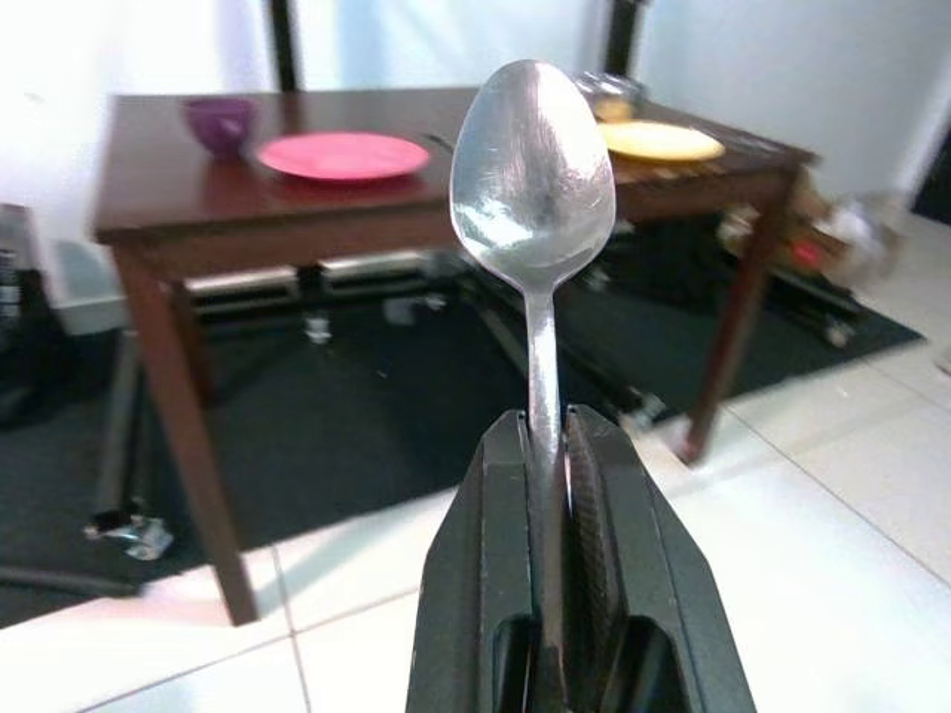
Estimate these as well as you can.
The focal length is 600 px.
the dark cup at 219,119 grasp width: 6.9cm
